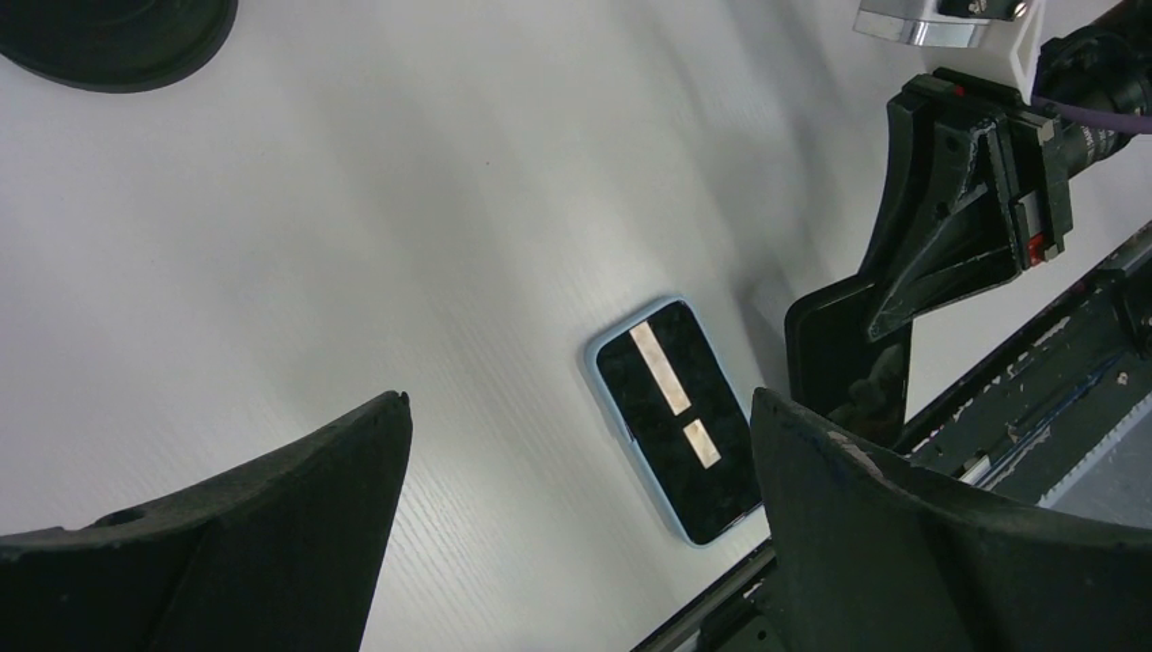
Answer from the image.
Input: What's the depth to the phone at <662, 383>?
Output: 35cm
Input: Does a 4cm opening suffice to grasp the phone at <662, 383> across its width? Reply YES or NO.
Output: NO
